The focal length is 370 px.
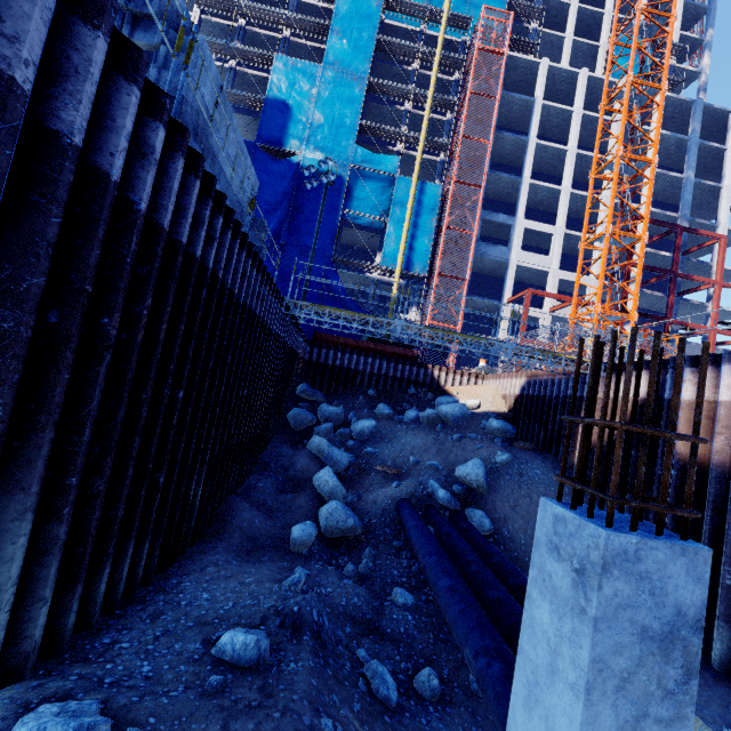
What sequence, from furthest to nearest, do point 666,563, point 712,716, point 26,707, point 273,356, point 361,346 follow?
point 361,346 → point 273,356 → point 712,716 → point 26,707 → point 666,563

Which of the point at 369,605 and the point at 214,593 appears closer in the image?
the point at 214,593

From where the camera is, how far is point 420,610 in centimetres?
812

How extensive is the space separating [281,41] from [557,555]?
4384 centimetres

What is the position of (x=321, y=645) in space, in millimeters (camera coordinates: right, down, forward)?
(-639, 4076, 5312)

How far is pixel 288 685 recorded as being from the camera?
13.2ft

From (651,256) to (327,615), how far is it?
4322 centimetres

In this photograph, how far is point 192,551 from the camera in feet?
24.7

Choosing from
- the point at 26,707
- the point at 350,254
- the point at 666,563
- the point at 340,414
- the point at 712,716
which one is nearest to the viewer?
the point at 666,563

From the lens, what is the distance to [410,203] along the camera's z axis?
3036 cm

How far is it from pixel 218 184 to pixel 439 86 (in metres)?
37.7

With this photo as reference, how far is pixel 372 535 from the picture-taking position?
11.4 meters

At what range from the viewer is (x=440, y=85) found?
34906 mm

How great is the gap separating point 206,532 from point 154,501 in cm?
371

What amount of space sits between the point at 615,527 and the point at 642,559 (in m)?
0.17

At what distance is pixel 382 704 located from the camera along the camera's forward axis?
17.3ft

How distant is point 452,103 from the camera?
1280 inches

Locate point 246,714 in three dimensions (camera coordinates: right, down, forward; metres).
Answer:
(-1.13, 3.29, 3.45)

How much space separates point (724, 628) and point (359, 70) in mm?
39767

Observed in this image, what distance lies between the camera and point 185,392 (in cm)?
602

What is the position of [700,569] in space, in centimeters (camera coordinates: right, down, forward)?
(176, 107, 192)

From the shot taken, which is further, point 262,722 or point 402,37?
point 402,37

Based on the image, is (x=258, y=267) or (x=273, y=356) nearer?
(x=258, y=267)
